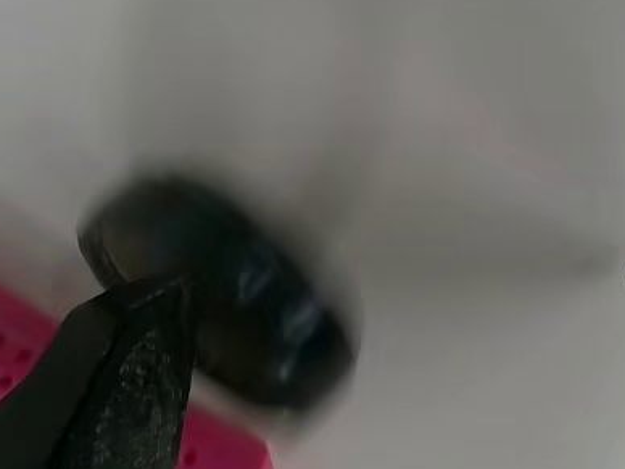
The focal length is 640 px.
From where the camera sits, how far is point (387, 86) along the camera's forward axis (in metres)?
0.09

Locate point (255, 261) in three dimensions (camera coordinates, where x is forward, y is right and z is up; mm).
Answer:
(102, -9, -4)

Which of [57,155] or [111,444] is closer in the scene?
[111,444]

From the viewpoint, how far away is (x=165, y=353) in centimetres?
8.8

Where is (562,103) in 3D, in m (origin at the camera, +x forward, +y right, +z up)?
(0.091, 0.037, 0.019)

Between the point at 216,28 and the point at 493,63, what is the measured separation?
0.04 meters

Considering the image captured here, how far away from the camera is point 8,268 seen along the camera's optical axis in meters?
0.11

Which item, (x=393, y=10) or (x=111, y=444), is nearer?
(x=111, y=444)

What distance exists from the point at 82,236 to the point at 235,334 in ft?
0.10

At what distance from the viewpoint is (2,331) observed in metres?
0.11

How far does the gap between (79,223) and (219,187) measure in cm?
2.5

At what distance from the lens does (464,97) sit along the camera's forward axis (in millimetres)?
92

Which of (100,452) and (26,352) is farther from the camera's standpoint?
(26,352)

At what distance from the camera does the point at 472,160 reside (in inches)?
3.75

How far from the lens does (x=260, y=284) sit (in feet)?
0.34

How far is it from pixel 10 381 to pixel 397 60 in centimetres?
8.0

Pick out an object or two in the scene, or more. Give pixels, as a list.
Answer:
- black tape roll [234,319]

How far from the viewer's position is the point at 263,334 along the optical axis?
106 millimetres
